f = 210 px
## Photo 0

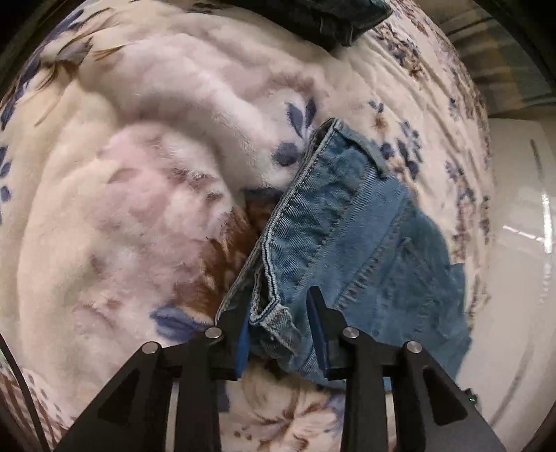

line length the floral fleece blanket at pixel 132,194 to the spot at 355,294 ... 0.156 m
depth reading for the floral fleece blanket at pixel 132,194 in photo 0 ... 0.101 m
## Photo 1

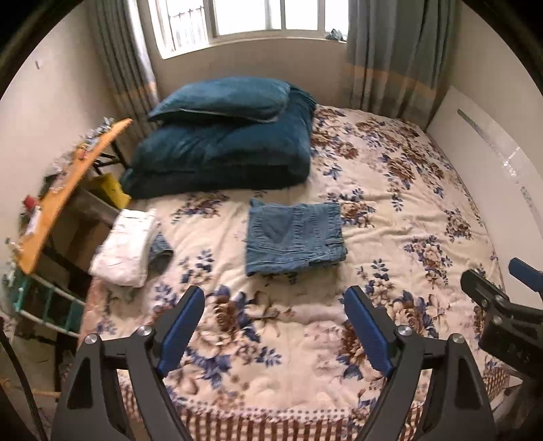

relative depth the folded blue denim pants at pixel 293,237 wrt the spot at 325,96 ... -0.732 m
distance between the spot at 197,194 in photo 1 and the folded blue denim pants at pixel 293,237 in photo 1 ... 0.458 m
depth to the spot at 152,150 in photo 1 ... 0.722 m
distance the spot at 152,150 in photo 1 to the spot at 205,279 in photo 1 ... 0.585 m
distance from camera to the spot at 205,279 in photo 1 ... 0.593 m
